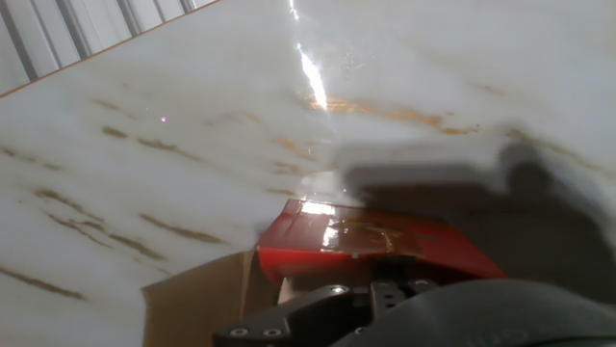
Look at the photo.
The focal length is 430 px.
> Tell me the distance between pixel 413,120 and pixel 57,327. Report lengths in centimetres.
33.2 cm
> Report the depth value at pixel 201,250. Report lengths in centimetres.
34.5 cm
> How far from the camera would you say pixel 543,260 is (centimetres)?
33.1 cm
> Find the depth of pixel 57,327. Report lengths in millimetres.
359 mm
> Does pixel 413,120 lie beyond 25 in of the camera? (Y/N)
N
